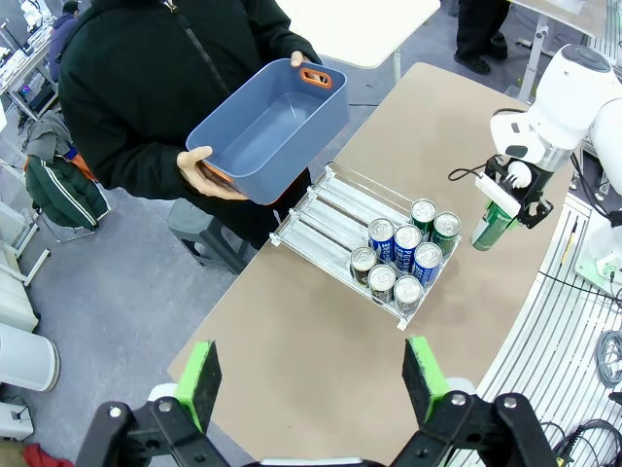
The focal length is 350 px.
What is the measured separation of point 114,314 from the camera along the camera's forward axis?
1.895 m

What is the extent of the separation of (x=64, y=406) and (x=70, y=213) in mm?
1271

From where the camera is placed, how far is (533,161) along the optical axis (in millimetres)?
407

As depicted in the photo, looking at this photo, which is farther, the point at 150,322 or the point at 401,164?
the point at 150,322

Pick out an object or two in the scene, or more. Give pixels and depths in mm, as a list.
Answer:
- table [292,340]: 749 mm

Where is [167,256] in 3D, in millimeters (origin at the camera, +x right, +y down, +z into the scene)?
(-877, 126, 1992)

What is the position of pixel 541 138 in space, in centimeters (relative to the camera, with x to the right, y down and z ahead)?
(30.4, -12.8, 38.1)

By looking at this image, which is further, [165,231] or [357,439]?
[165,231]

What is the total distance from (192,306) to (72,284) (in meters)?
1.093

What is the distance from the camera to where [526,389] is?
0.692 m

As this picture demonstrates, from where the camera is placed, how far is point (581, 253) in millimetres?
778

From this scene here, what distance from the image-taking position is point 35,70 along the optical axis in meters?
3.532

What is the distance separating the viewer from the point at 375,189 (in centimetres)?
86.0

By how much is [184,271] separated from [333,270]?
1.387 m

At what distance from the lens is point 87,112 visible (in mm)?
552

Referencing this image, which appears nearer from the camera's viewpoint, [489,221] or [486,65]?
[489,221]

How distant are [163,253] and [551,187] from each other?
1.993 metres

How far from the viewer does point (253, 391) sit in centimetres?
71.6
